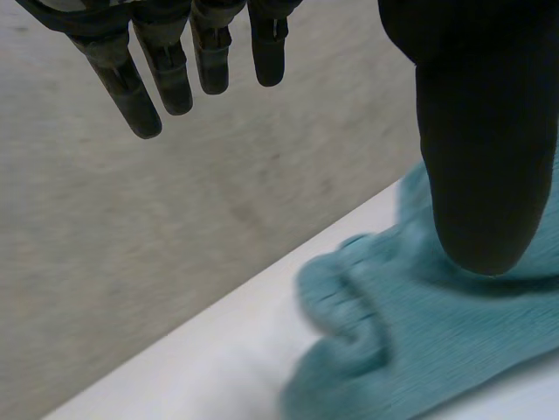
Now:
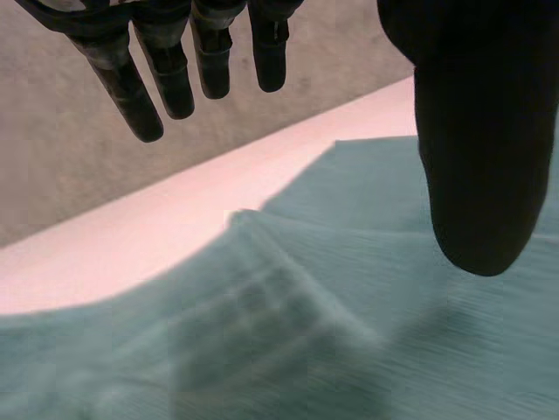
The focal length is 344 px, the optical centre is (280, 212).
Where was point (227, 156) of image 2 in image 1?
[260, 278]
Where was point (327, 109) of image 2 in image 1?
[355, 207]
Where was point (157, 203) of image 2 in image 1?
[187, 353]
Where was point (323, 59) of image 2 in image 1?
[340, 157]
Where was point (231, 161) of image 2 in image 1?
[266, 283]
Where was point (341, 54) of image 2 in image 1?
[356, 150]
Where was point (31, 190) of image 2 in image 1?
[23, 367]
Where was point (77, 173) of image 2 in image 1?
[83, 333]
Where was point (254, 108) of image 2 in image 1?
[280, 220]
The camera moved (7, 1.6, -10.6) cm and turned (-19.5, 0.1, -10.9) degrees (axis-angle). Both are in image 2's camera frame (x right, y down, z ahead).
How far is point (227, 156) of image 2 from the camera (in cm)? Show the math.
In image 1: (260, 278)
Lens distortion: small
With the camera's turn undone = (260, 278) rotated by (19.5, -0.1, 10.9) degrees = (259, 155)
Shift in x = 259 - 227 = 32 px
Pixels from centre = 259 - 280 = -21 px
Depth = (focal length * move right - pixels from centre * move ahead) / shift = (344 * 7 - (-21) * (-10.6)) / 32 = (2408 - 222.6) / 32 = 2185.4 / 32 = 68.3 cm
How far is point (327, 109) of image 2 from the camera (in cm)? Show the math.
In image 1: (355, 207)
Lens distortion: small
With the camera's turn undone = (355, 207) rotated by (19.5, -0.1, 10.9) degrees = (370, 101)
Shift in x = 370 - 327 = 43 px
Pixels from centre = 370 - 280 = 90 px
Depth = (focal length * move right - pixels from centre * move ahead) / shift = (344 * 7 - 90 * (-10.6)) / 43 = (2408 - (-954)) / 43 = 3362 / 43 = 78.2 cm
